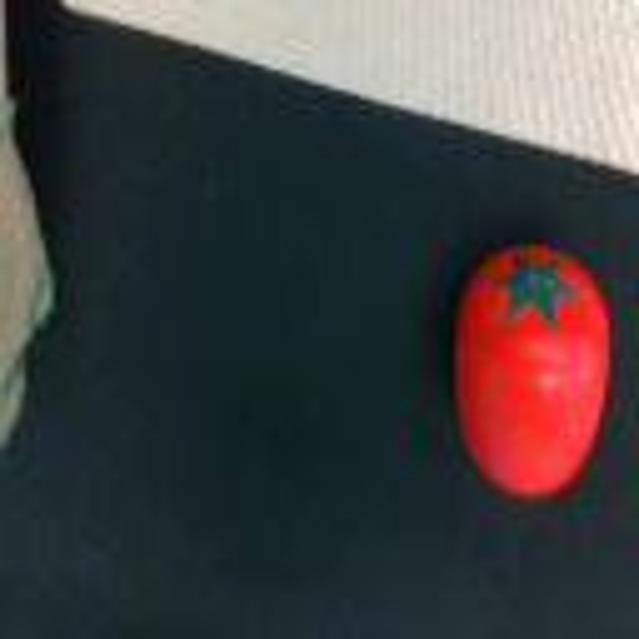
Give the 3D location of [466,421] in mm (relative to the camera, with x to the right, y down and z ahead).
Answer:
(50, 24, 204)

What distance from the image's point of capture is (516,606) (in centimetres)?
27.7

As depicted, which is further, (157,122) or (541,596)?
(541,596)

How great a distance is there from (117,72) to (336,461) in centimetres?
12.9

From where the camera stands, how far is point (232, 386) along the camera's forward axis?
0.728 feet

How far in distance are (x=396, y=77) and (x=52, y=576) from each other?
0.19m

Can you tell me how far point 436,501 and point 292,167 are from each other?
120 mm

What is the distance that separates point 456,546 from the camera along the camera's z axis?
26.0 cm

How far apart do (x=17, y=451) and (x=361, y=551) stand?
0.14 meters

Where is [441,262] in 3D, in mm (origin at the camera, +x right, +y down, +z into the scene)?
(43, -16, 210)

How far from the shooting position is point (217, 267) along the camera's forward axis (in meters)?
0.20

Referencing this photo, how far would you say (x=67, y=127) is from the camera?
18.8cm

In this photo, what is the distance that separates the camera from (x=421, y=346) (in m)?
0.22

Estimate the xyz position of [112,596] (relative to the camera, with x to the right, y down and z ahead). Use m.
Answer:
(-0.084, 0.083, 0.251)

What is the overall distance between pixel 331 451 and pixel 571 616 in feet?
0.45

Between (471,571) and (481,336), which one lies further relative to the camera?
(471,571)

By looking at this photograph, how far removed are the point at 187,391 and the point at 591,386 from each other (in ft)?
0.45

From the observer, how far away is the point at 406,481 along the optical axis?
0.24 metres

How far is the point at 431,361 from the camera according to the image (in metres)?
0.22

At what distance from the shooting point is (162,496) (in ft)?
0.78
